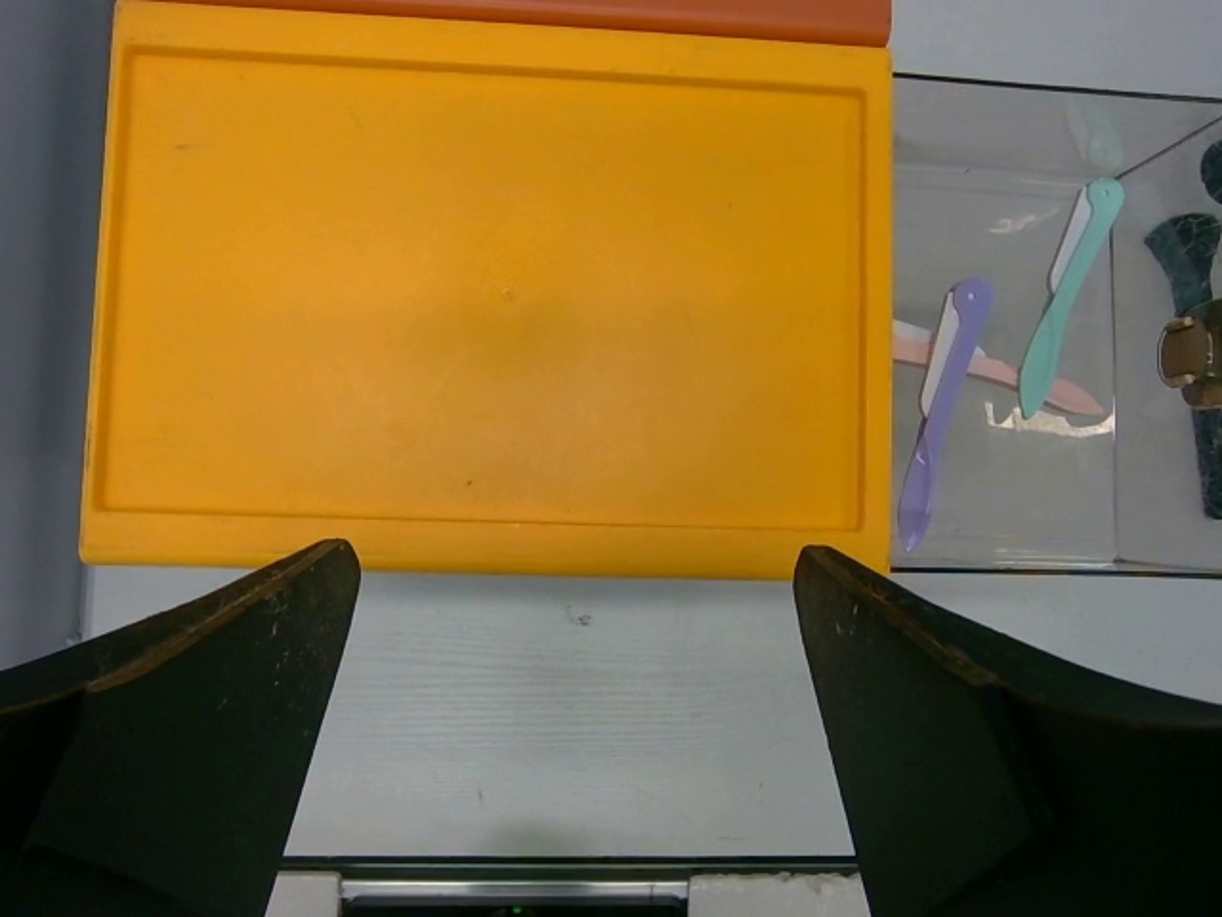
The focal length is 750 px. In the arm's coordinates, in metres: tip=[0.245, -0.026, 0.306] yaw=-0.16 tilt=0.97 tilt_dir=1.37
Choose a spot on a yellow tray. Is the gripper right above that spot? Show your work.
Yellow tray: at (464, 295)
Spot straight below the gripper: (569, 550)
Error right in the image ≈ -0.031 m
Error up in the image ≈ 0.073 m
Image right, in the arm's axes = (cos(yaw), sin(yaw)) = (cos(-0.16), sin(-0.16)) = (0.987, -0.159)
Image up, in the arm's axes = (-sin(yaw), cos(yaw)) = (0.159, 0.987)
Move = error right × image right + error up × image up = -0.031 × (0.987, -0.159) + 0.073 × (0.159, 0.987) = (-0.019, 0.077) m
Goal = tip + move = (0.245, -0.026) + (-0.019, 0.077) = (0.226, 0.051) m
Length of the move = √((-0.019)² + 0.077²) = 0.079 m
Lined up (within 0.02 m)? 0.079 ≥ 0.02, so no
